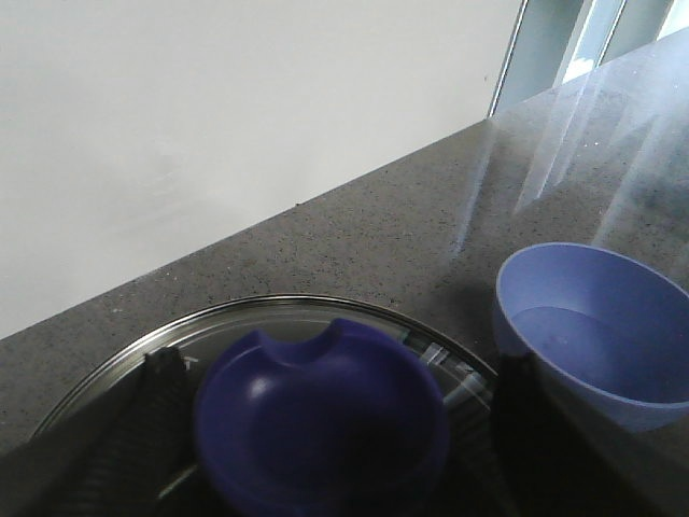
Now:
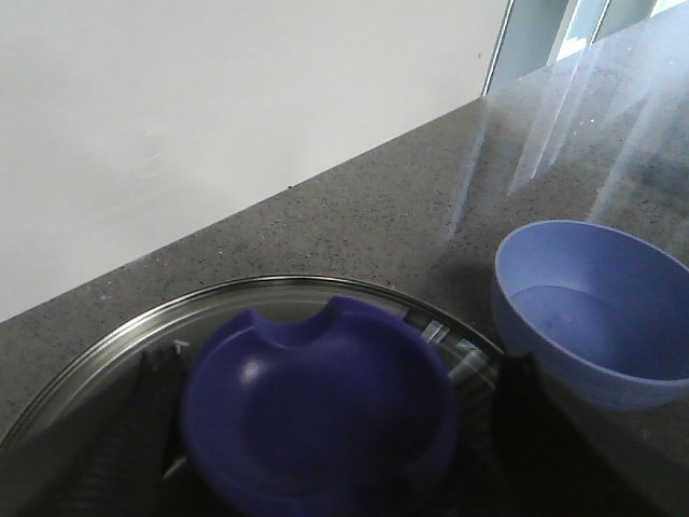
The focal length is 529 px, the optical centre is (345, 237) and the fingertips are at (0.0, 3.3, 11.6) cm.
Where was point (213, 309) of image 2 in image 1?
[223, 326]
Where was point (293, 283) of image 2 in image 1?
[298, 303]
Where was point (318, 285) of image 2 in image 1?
[321, 305]
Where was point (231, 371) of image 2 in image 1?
[240, 387]
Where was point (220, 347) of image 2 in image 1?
[229, 364]
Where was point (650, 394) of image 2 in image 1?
[648, 417]
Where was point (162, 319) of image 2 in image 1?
[173, 335]
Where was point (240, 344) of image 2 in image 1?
[248, 361]
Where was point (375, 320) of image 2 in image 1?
[374, 341]
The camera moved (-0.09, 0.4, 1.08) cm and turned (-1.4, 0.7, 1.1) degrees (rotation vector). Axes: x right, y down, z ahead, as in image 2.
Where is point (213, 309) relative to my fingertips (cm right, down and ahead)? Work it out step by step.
In image 1: (223, 326)
Lens distortion: small
Without the rotation = (223, 326) rotated by (1.4, -0.7, -1.1) degrees = (218, 315)
Shift in y = 315 - 309 = 6 px, too small to triangulate
Depth by eye ~ 19.2 cm
Right of the camera = (x - centre x) * depth / focal length = (213 - 345) * 19.2 / 529 = -4.8 cm
Down from the camera = (y - centre y) * depth / focal length = (309 - 237) * 19.2 / 529 = 2.6 cm
Offset = (right, down, depth) - fingertips = (-4.8, 2.6, 19.2) - (0.0, 3.3, 11.6) = (-4.8, -0.7, 7.6) cm
Would the fingertips close on that exact spot? no
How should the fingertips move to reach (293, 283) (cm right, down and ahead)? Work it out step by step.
In image 1: (298, 303)
Lens distortion: small
Without the rotation = (298, 303) rotated by (1.4, -0.7, -1.1) degrees = (293, 291)
Shift in y = 291 - 283 = 8 px, too small to triangulate
Depth by eye ~ 20.6 cm
Right of the camera = (x - centre x) * depth / focal length = (293 - 345) * 20.6 / 529 = -2.0 cm
Down from the camera = (y - centre y) * depth / focal length = (283 - 237) * 20.6 / 529 = 1.8 cm
Offset = (right, down, depth) - fingertips = (-2.0, 1.8, 20.6) - (0.0, 3.3, 11.6) = (-2.0, -1.5, 9.0) cm
Would the fingertips close on that exact spot? no
